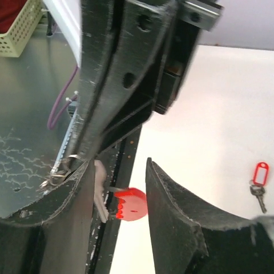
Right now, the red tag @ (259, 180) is 0.415 meters from the gripper tips.
